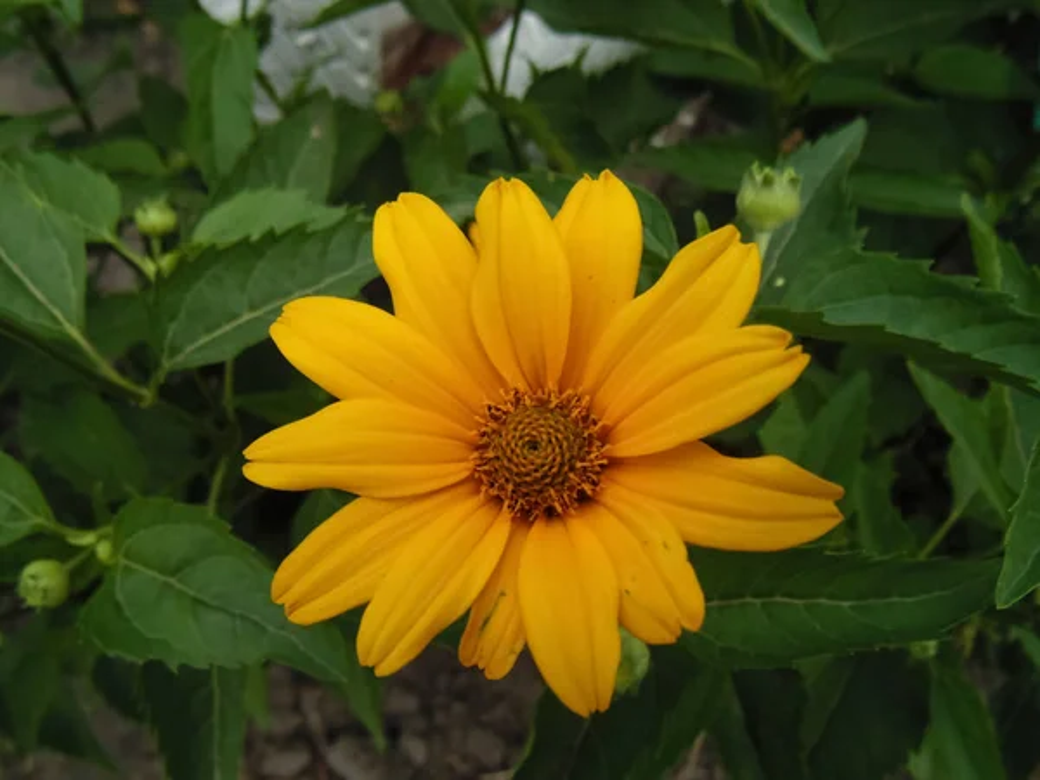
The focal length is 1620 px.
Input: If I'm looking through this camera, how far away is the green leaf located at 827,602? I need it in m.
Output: 0.219m
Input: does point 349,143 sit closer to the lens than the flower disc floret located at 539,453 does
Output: nope
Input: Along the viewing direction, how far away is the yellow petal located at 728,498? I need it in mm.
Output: 188mm
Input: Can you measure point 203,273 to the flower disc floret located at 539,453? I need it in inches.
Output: 2.5in
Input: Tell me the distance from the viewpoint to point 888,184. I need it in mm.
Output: 300mm
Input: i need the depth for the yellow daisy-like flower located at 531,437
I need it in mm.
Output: 208mm
